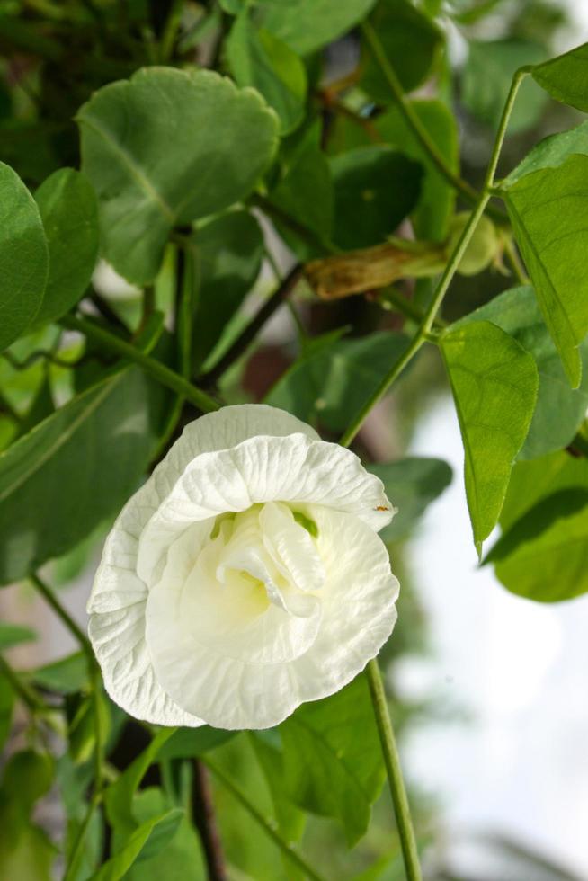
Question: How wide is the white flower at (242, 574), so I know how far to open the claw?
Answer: About 4.9 cm, judging by the image.

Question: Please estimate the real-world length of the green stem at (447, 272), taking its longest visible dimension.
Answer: I'd say 6.3 cm.

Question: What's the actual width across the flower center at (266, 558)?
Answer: Something like 1.8 cm.

